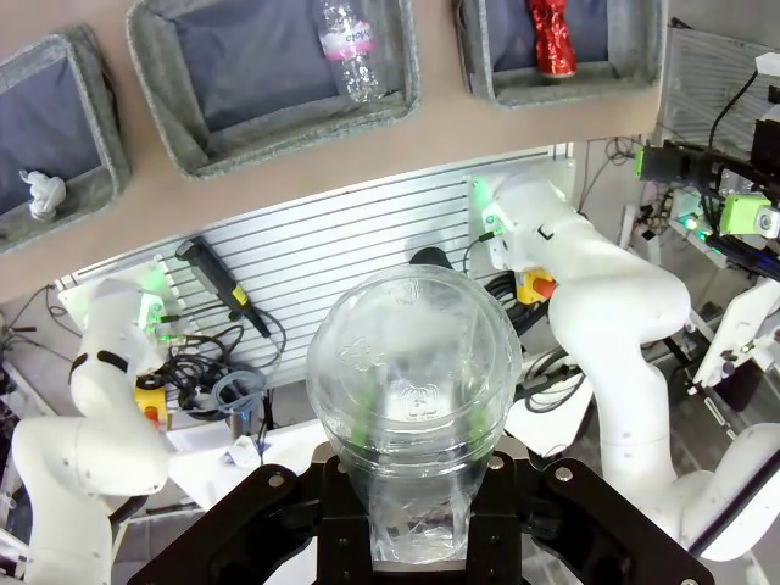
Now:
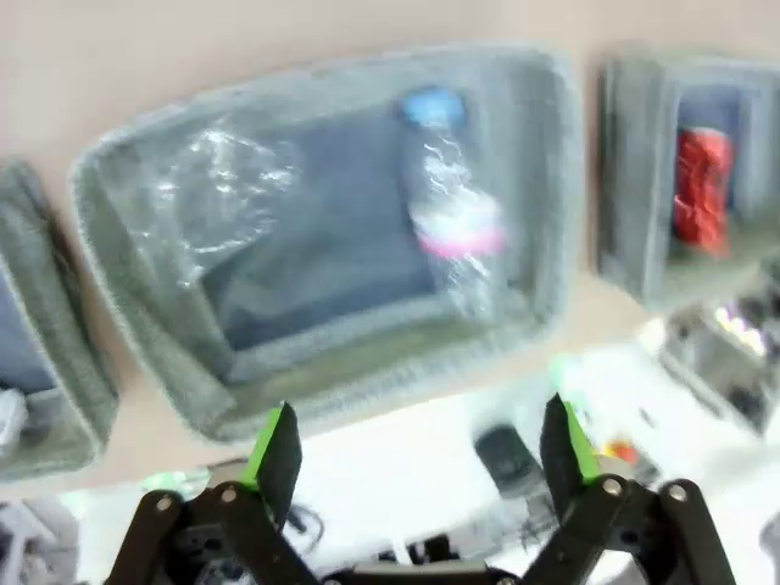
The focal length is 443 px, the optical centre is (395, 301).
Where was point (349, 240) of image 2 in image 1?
[283, 59]
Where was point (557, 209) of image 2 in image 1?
[406, 30]
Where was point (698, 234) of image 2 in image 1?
[552, 67]
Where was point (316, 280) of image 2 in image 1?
[263, 85]
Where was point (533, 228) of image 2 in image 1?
[400, 47]
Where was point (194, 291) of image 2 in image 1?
[187, 92]
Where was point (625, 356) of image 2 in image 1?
[534, 189]
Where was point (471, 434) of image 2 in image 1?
[405, 251]
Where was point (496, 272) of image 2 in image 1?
[376, 74]
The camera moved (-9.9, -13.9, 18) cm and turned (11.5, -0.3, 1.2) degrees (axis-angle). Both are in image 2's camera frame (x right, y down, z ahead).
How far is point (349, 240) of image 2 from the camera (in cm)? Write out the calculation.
Same point in image 1: (283, 59)
Lens distortion: too large to triangulate
Estimated depth ≈ 31.9 cm
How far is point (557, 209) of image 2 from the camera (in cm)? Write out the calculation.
Same point in image 1: (406, 30)
Lens distortion: too large to triangulate
Estimated depth ≈ 27.8 cm
